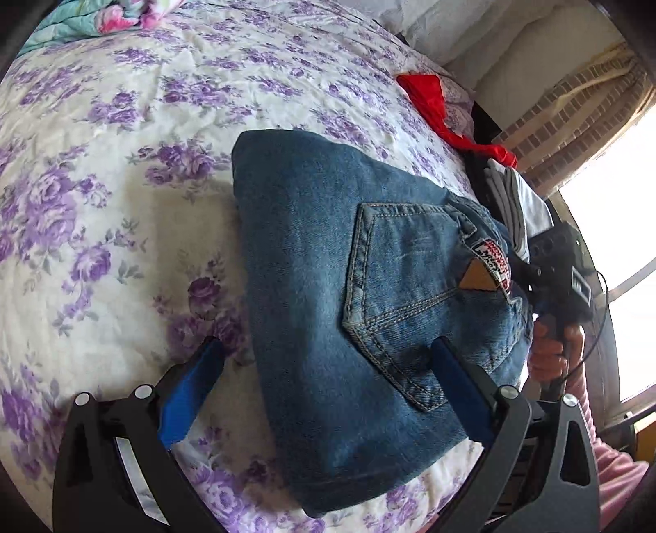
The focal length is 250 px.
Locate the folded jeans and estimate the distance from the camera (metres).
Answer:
(353, 312), 0.096 metres

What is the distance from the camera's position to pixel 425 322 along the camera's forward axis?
0.11 m

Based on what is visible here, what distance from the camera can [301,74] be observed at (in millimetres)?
269

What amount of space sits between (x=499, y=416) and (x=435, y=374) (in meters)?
0.04

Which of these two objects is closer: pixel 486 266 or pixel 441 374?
pixel 441 374

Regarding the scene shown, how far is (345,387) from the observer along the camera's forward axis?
0.286 ft

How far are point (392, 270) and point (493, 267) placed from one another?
2.98 inches

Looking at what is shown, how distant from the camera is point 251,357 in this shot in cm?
10.5

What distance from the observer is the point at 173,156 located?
0.404 feet

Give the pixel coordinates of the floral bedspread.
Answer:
(115,172)

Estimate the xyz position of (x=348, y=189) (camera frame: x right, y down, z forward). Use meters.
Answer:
(0.010, -0.037, 0.112)

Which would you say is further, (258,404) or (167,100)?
(167,100)

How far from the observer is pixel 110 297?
2.91 inches

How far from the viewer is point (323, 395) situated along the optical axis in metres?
0.08

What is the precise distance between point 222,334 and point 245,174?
0.236ft

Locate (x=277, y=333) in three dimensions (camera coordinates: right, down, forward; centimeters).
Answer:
(-1.8, 2.3, 8.8)

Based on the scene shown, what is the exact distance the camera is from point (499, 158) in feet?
1.61

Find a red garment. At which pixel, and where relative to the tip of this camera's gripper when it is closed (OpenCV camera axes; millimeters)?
(435, 111), offset (303, -474, 424)

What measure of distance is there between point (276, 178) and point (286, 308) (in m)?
0.05

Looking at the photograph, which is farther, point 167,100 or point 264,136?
point 167,100
